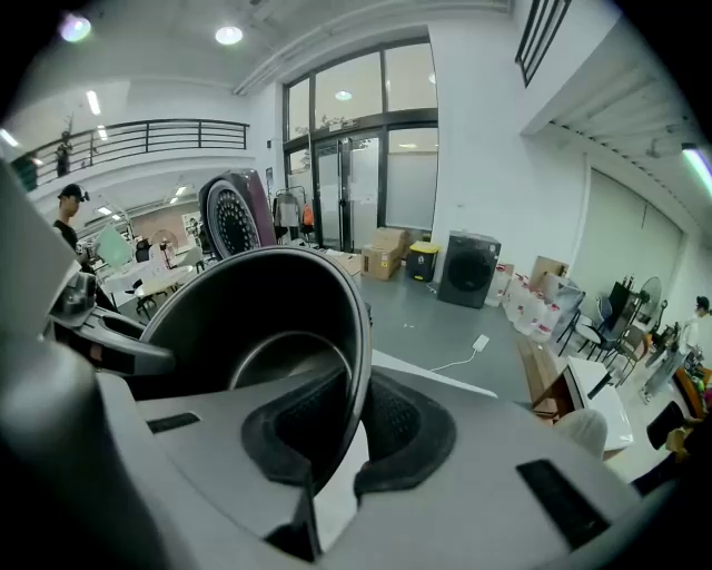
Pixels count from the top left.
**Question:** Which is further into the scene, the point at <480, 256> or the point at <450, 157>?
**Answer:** the point at <450, 157>

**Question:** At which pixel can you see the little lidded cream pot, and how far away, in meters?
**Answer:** I can't spot any little lidded cream pot.

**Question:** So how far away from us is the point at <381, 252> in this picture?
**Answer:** 2.41 m

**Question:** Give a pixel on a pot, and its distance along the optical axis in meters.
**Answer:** <267, 323>, 0.19 m

